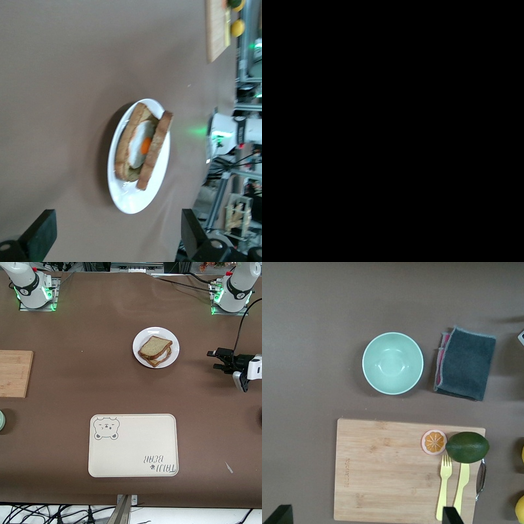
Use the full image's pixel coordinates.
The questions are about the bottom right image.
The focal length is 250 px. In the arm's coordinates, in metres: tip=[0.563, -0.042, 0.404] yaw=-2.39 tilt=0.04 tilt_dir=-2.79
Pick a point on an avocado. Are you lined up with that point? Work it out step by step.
Avocado: pixel (468, 447)
Where the gripper would land: (373, 424)
Offset right in the picture: about 0.190 m
Offset up in the picture: about -0.042 m
Picture right, in the arm's axes = (cos(yaw), sin(yaw)) = (cos(-2.39), sin(-2.39)) = (-0.731, -0.683)
Picture up, in the arm's axes = (-sin(yaw), cos(yaw)) = (0.683, -0.731)
Move = offset right * picture right + offset up * picture up = 0.190 * (-0.731, -0.683) + (-0.042) * (0.683, -0.731) = (-0.168, -0.099) m
New position = tip + move = (0.563, -0.042) + (-0.168, -0.099) = (0.395, -0.141) m
Length of the move = sqrt((-0.168)^2 + (-0.099)^2) = 0.195 m
Lined up (within 0.02 m)? 0.195 >= 0.02, so no
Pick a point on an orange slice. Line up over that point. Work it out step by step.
Orange slice: pixel (434, 441)
Where the gripper would land: (373, 424)
Offset right in the picture: about 0.132 m
Offset up in the picture: about -0.042 m
Picture right, in the arm's axes = (cos(yaw), sin(yaw)) = (cos(-2.39), sin(-2.39)) = (-0.731, -0.683)
Picture up, in the arm's axes = (-sin(yaw), cos(yaw)) = (0.683, -0.731)
Move = offset right * picture right + offset up * picture up = 0.132 * (-0.731, -0.683) + (-0.042) * (0.683, -0.731) = (-0.125, -0.059) m
New position = tip + move = (0.563, -0.042) + (-0.125, -0.059) = (0.438, -0.101) m
Length of the move = sqrt((-0.125)^2 + (-0.059)^2) = 0.138 m
Lined up already (within 0.02 m)? 0.138 >= 0.02, so no
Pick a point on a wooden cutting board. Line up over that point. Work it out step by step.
Wooden cutting board: pixel (405, 470)
Where the gripper would land: (373, 424)
Offset right in the picture: about 0.069 m
Offset up in the picture: about -0.108 m
Picture right, in the arm's axes = (cos(yaw), sin(yaw)) = (cos(-2.39), sin(-2.39)) = (-0.731, -0.683)
Picture up, in the arm's axes = (-sin(yaw), cos(yaw)) = (0.683, -0.731)
Move = offset right * picture right + offset up * picture up = 0.069 * (-0.731, -0.683) + (-0.108) * (0.683, -0.731) = (-0.124, 0.032) m
New position = tip + move = (0.563, -0.042) + (-0.124, 0.032) = (0.439, -0.010) m
Length of the move = sqrt((-0.124)^2 + 0.032^2) = 0.128 m
Lined up already (within 0.02 m)? 0.128 >= 0.02, so no
